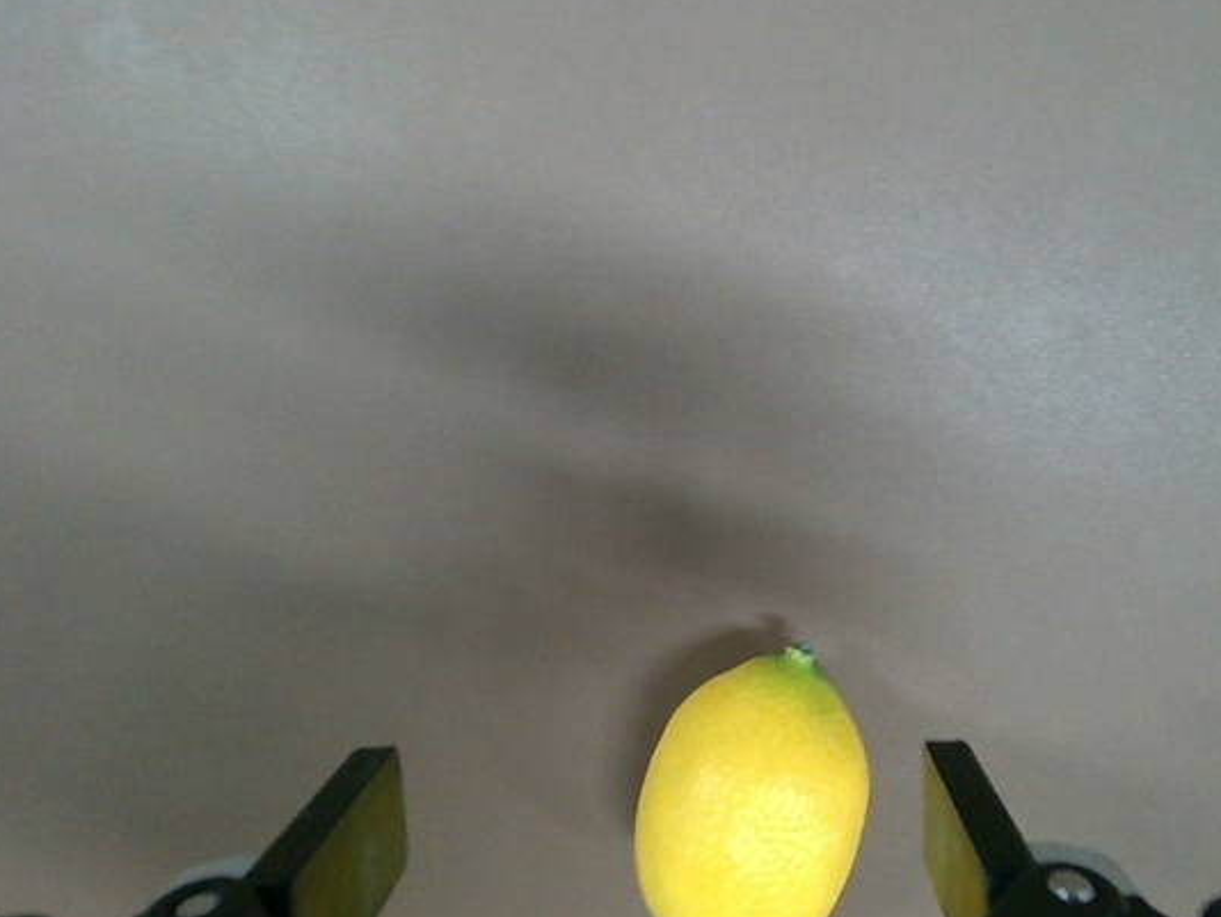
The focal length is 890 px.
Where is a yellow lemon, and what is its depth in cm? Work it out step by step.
Position in the image: (753, 844)
Edges: (644, 781), (863, 825)
Size in the image = √((863 - 644)² + (825 - 781)²) = 223 px
True size ≈ 5.7 cm
Distance = focal length · true size / size in the image = 890 · 5.7 / 223 = 22.7 cm
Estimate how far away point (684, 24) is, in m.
0.254
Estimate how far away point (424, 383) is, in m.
0.275
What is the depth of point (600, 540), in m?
0.274
